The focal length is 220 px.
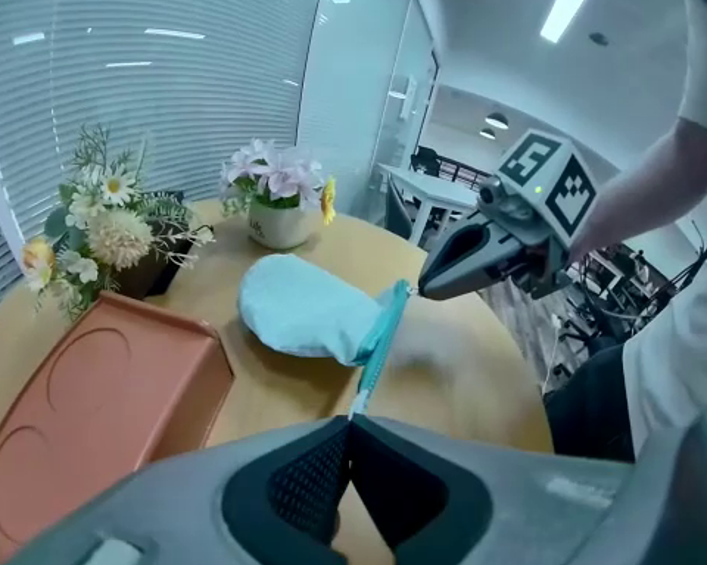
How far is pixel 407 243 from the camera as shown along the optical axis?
58.2cm

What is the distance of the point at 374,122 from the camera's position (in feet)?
5.542

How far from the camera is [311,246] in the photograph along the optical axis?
46.3cm

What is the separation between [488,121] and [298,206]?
5.030 meters

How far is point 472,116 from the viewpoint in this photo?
3454 mm

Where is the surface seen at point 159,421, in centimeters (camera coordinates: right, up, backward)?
(-12.0, -8.2, -9.4)

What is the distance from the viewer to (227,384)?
0.602ft

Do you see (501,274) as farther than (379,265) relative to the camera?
No

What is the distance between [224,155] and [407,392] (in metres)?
0.937

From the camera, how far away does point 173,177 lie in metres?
0.568

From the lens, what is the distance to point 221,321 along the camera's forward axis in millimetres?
256

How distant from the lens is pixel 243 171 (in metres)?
0.304

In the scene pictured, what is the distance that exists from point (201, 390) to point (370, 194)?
2.396m

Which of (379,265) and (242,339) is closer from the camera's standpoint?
(242,339)

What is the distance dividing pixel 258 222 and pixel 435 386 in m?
0.403

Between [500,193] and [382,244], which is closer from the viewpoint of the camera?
[500,193]

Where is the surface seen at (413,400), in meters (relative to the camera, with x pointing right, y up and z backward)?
(0.067, -0.130, -0.220)

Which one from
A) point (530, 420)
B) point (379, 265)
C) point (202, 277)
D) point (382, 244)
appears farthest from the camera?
point (382, 244)

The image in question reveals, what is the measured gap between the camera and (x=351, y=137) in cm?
146.8

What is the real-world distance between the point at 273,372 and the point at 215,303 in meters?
0.140

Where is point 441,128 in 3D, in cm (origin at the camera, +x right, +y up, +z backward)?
(167.4, 303.3, -379.2)

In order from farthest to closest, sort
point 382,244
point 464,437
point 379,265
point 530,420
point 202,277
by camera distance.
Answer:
point 382,244 → point 379,265 → point 202,277 → point 530,420 → point 464,437

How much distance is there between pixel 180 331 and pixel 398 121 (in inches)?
108.18
